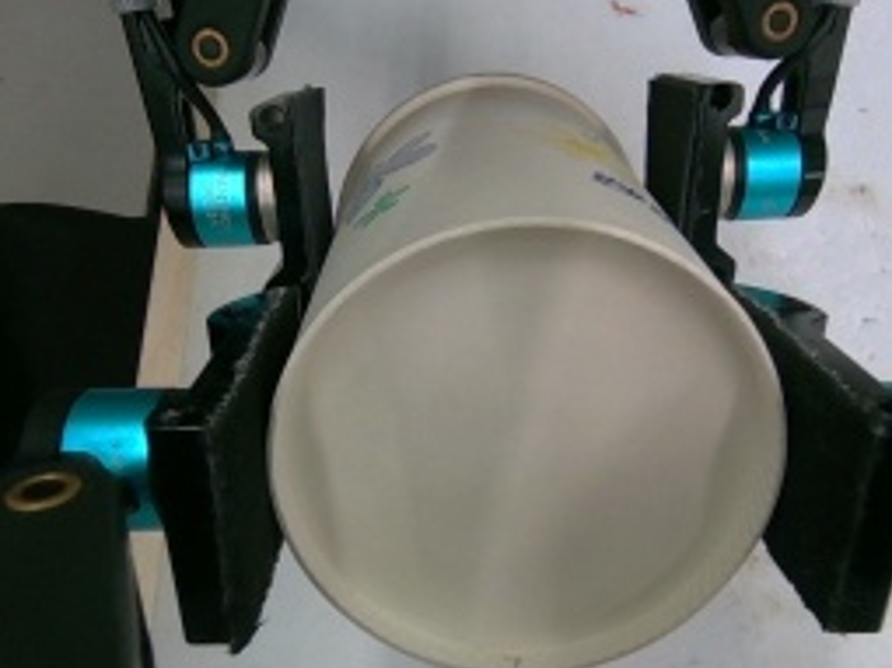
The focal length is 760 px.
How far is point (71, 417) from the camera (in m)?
0.084
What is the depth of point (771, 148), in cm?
11.8
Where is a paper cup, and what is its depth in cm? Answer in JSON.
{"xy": [526, 452], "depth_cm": 8.3}
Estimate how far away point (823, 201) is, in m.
0.242
